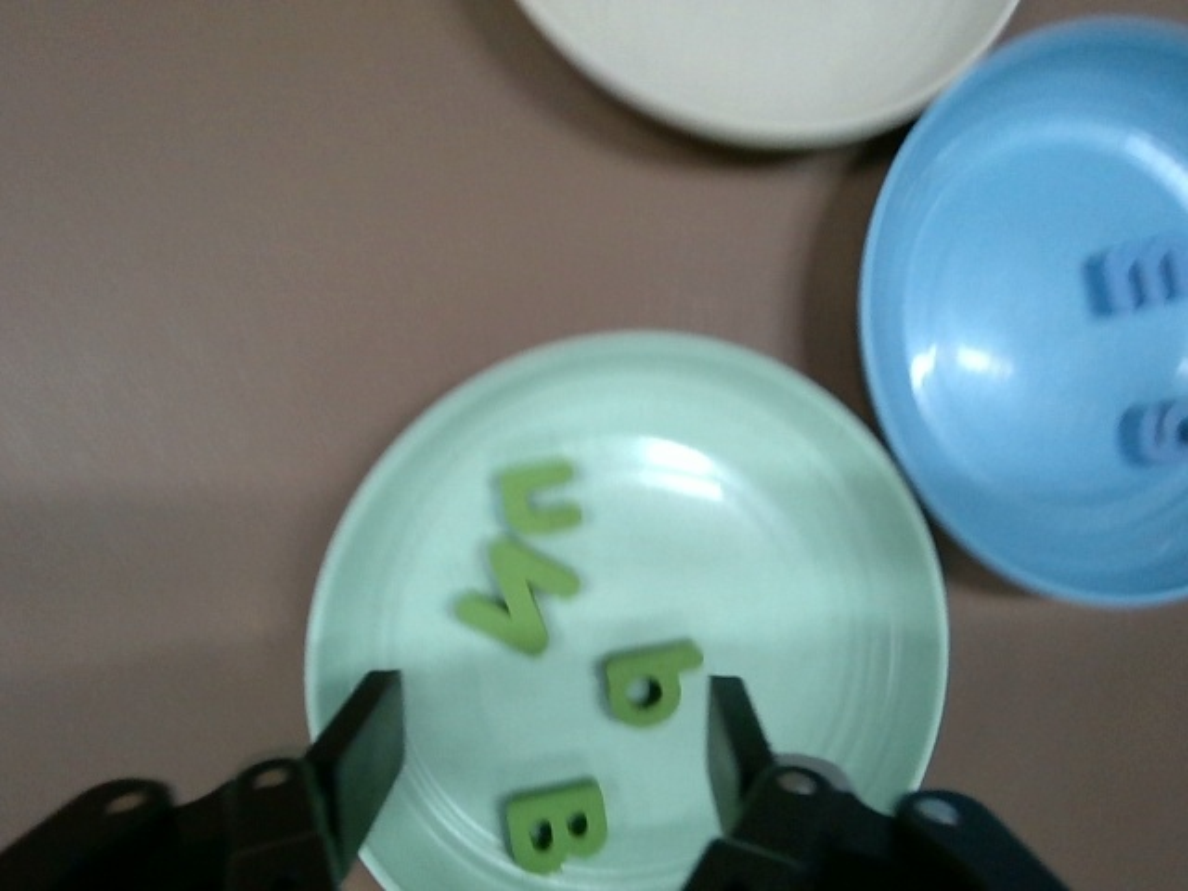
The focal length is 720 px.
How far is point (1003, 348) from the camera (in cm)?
25.0
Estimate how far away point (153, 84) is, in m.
0.21
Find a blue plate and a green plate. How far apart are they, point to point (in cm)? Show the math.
Blue plate: pixel (968, 351), depth ≈ 24.7 cm
Green plate: pixel (815, 559), depth ≈ 23.5 cm
Offset in the image plane ≈ 9.0 cm
Depth offset = 24.7 - 23.5 = 1.2 cm
Total distance = √(offset in the image plane² + depth offset²) = √(9.0² + 1.2²) = 9.1 cm
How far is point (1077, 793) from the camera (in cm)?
26.4
